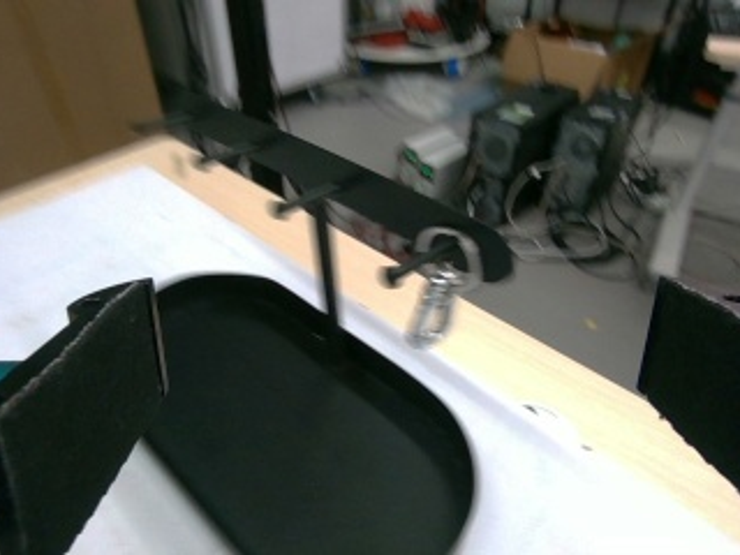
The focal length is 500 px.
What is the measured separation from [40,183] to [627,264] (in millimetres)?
1617

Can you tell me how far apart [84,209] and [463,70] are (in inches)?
109.13

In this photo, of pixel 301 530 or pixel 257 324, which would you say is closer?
pixel 301 530

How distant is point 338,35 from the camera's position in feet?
8.066

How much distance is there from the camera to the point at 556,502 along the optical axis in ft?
1.031

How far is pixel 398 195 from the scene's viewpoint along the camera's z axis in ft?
0.723

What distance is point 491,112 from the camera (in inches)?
60.41

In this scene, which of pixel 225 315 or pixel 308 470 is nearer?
pixel 308 470

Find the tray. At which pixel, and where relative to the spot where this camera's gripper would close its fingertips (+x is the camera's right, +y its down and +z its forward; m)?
(320, 461), offset (-0.036, 0.114, 0.214)

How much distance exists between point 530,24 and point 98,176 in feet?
8.973

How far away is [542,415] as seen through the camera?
384mm

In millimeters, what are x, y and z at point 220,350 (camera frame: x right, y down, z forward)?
(-119, 58, 396)

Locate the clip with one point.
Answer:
[433, 304]

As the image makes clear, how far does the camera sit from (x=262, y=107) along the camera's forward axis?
4.597 feet

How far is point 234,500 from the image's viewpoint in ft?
1.000

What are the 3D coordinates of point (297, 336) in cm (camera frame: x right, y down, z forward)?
(-6.0, 4.8, 40.9)

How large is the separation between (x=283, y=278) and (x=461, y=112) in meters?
2.229

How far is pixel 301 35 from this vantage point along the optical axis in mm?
2317

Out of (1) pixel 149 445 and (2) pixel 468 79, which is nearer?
(1) pixel 149 445
